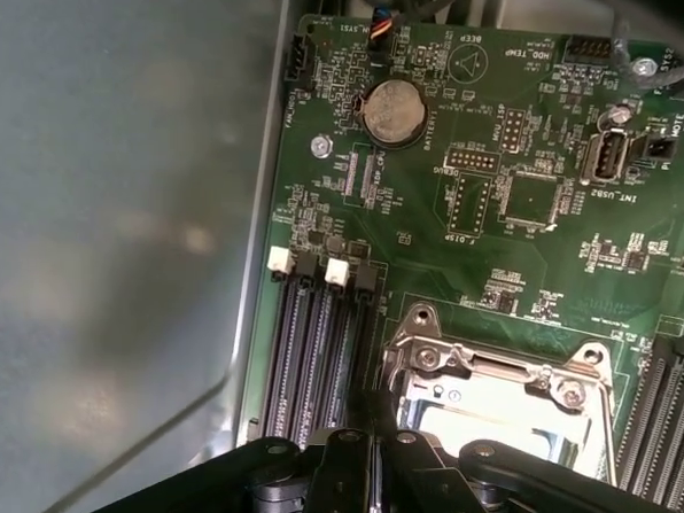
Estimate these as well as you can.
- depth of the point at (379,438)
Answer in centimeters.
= 11.9
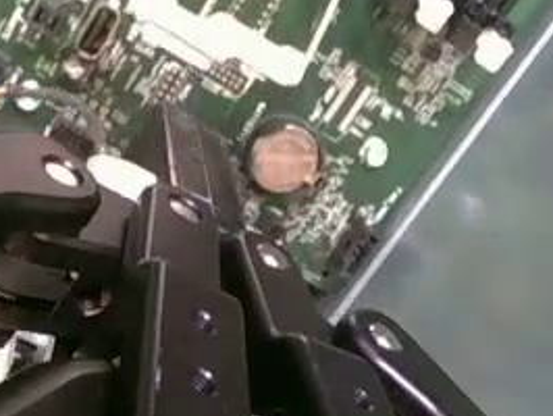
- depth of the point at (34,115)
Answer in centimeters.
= 21.8
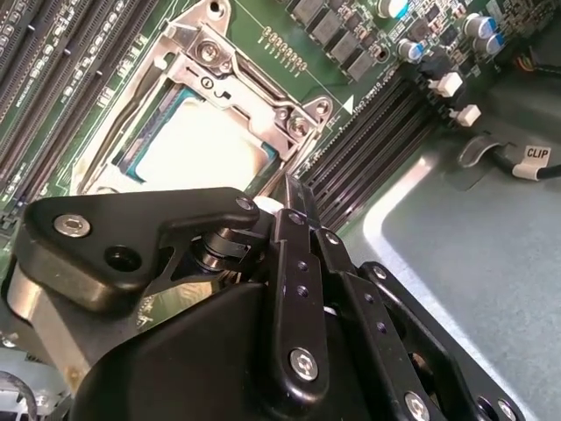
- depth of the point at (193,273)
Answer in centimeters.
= 10.1
